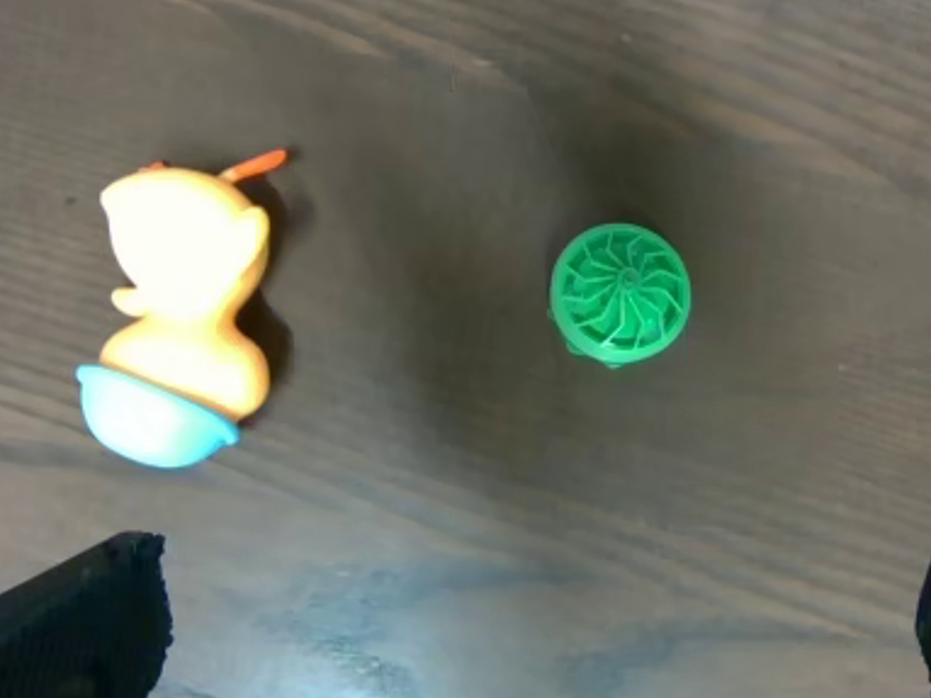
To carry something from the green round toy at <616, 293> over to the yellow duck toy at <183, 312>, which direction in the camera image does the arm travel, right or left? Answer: Left
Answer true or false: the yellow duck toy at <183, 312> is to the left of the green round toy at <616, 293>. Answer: True
